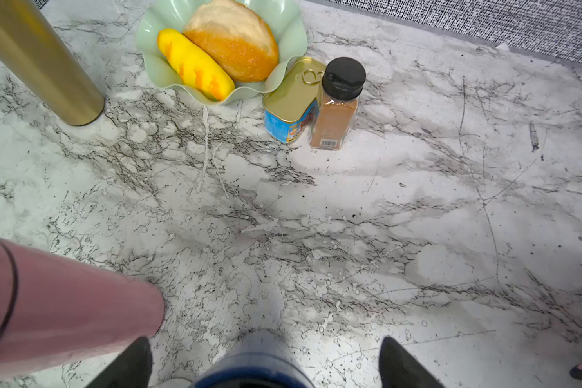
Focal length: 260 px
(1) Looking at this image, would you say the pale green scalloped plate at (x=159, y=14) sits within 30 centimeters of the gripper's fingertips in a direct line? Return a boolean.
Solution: false
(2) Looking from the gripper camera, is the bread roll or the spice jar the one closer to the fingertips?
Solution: the spice jar
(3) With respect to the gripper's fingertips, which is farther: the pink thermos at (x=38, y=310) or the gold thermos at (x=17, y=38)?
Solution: the gold thermos
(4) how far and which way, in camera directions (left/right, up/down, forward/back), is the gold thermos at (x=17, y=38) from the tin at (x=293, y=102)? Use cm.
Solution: left: 28.1 centimeters, then up: 4.0 centimeters, then back: 5.9 centimeters
